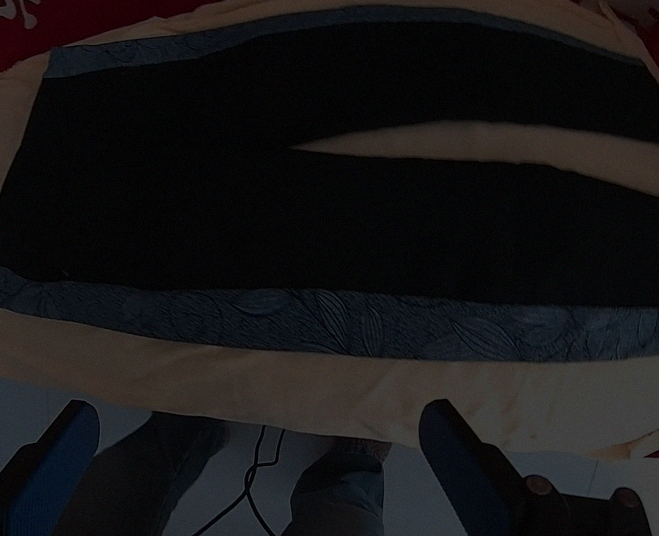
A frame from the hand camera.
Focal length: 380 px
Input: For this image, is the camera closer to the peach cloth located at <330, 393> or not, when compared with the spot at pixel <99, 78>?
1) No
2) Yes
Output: 2
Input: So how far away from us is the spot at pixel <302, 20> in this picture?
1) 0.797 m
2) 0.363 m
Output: 2
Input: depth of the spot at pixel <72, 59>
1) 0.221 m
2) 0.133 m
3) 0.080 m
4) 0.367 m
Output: 4
